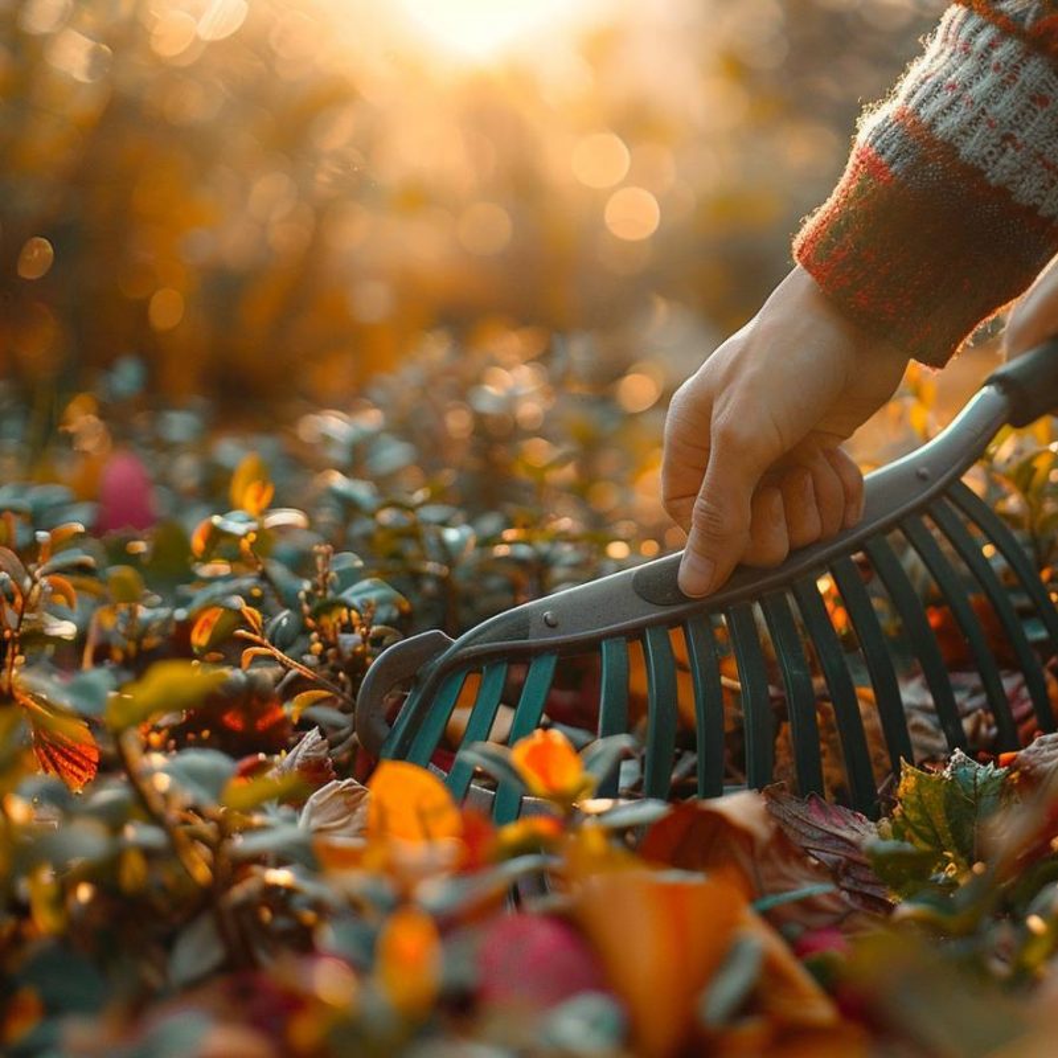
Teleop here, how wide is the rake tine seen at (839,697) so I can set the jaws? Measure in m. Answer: ~0.010 m.
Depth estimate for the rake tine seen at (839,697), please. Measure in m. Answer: ~0.959 m.
